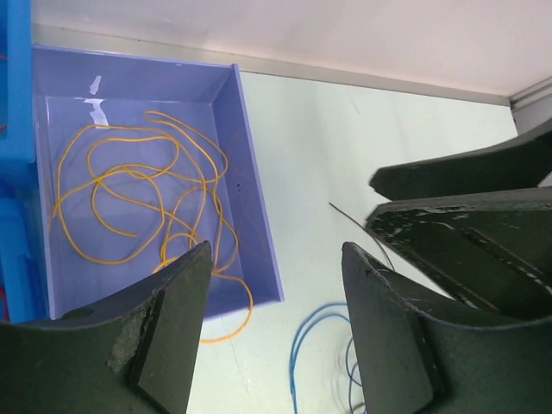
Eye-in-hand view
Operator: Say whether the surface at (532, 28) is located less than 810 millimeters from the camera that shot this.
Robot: Yes
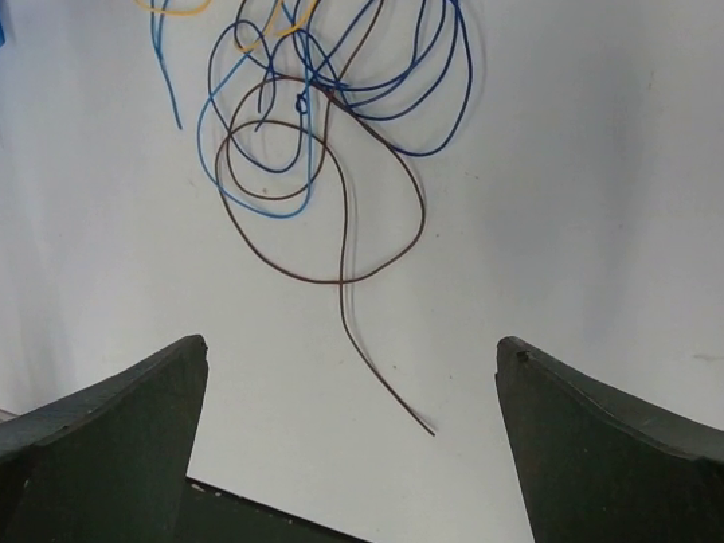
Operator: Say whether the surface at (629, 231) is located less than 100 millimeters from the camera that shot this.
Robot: No
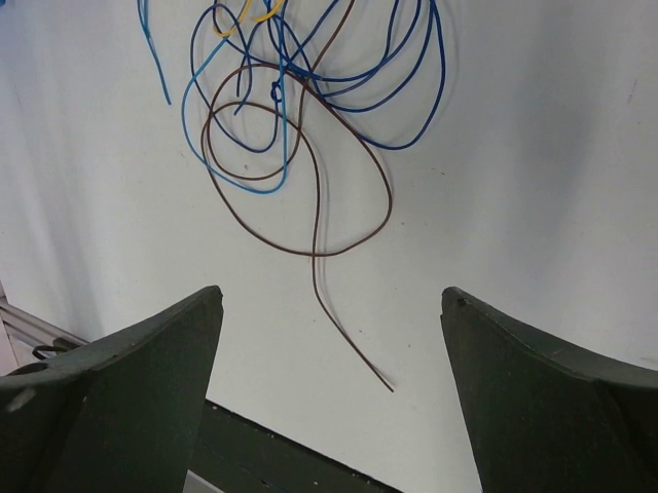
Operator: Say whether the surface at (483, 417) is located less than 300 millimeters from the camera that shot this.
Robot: Yes
